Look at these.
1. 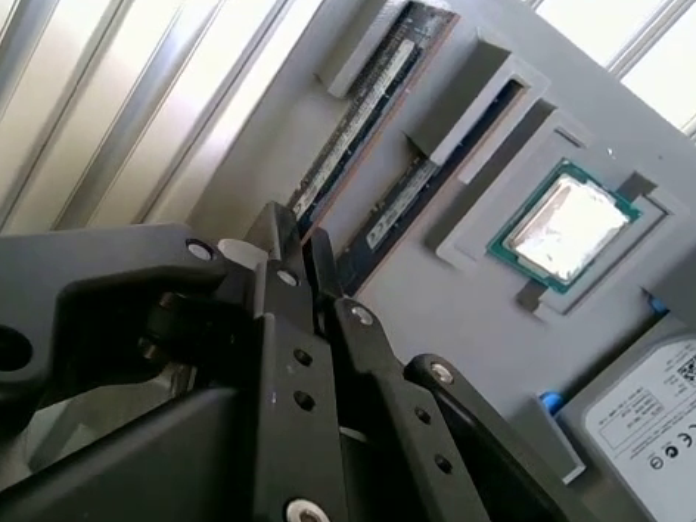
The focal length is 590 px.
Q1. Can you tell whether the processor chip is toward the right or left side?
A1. Right.

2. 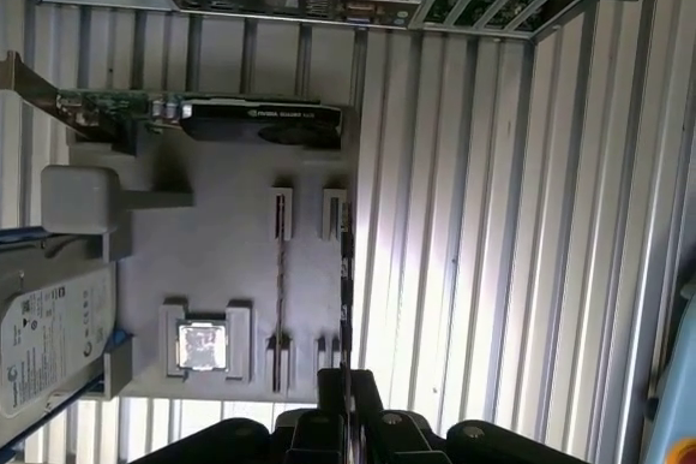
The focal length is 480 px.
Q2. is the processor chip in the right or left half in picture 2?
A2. Left.

